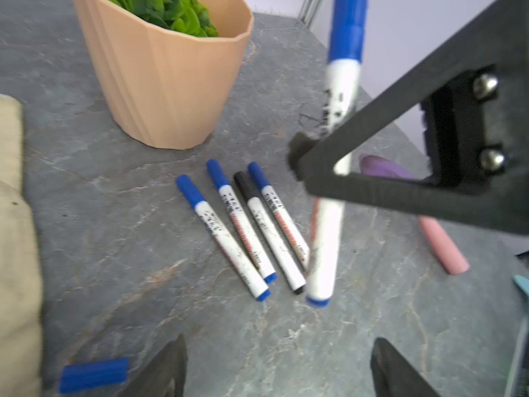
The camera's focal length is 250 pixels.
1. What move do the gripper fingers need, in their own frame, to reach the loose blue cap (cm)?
Left: 10.7 cm, down: 6.0 cm, forward: 3.3 cm
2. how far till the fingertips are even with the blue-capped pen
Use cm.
4.4 cm
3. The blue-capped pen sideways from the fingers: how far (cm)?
Right: 2.8 cm
